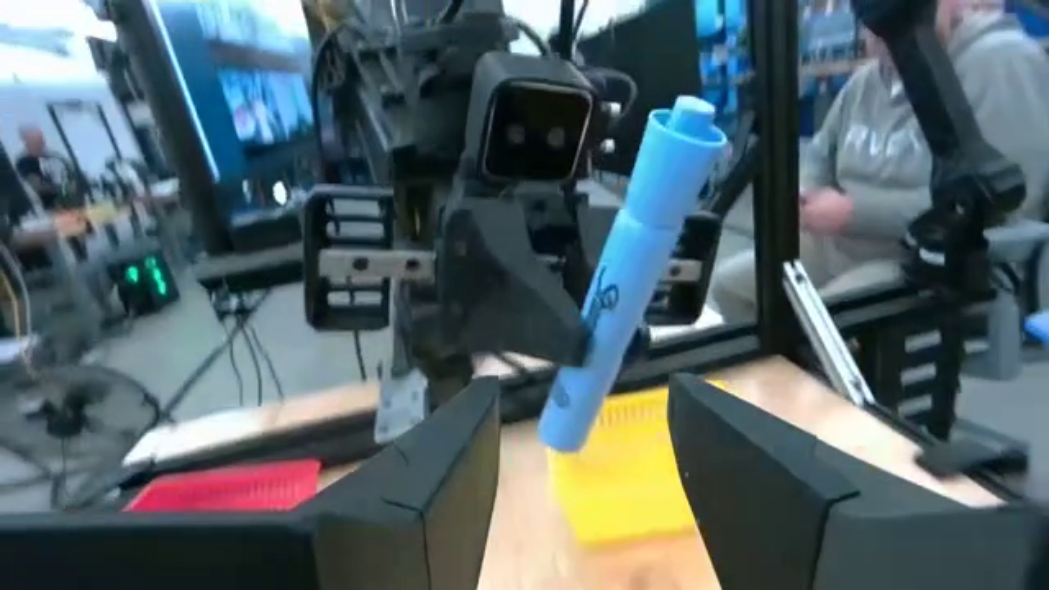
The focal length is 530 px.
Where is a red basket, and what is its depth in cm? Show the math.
Pixel: (253, 489)
Opposite edges: (135, 499), (317, 483)
Size in the image = √((317 − 135)² + (499 − 483)²) = 183 px
Real size ≈ 15.3 cm
Distance from the camera = focal length × real size / size in the image = 530 × 15.3 / 183 = 44.3 cm
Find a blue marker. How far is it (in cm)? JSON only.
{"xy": [682, 145], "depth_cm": 11.8}
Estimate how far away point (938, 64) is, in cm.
53.8
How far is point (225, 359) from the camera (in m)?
2.998
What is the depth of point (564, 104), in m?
0.222
